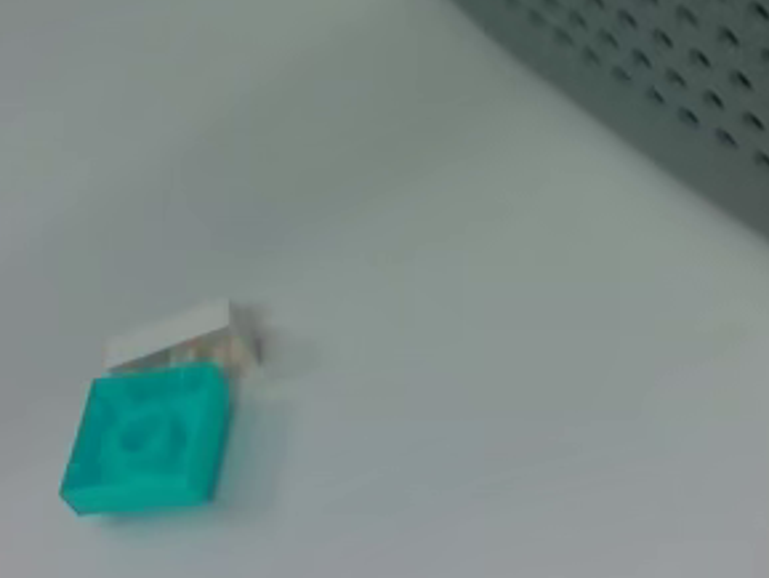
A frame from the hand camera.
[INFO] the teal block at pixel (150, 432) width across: 3.4 cm
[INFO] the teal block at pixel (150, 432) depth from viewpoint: 35.0 cm
